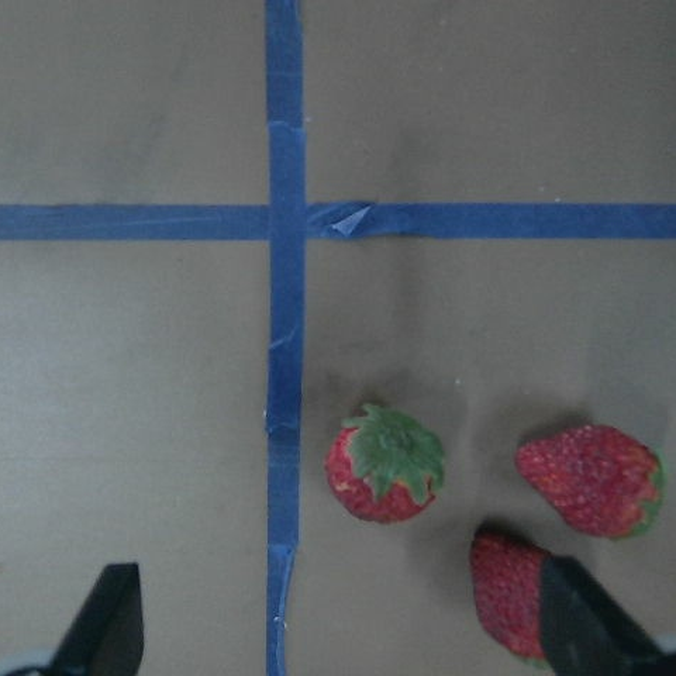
the strawberry at [383, 464] grasp width:
3.0cm.
